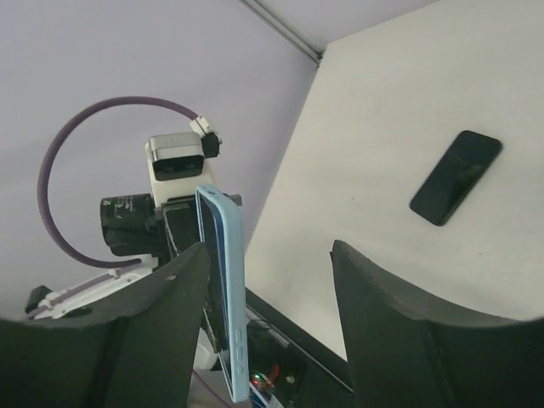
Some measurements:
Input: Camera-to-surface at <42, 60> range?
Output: Its depth is about 0.655 m.
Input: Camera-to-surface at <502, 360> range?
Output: Its depth is about 0.046 m.
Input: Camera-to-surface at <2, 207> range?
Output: Its depth is about 0.654 m.
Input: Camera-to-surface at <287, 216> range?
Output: Its depth is about 0.797 m.
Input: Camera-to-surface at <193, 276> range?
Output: Its depth is about 0.125 m.
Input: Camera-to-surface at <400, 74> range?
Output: Its depth is about 0.665 m.
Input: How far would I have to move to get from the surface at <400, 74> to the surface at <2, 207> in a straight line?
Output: About 0.841 m apart.
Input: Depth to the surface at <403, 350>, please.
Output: Estimated at 0.075 m.
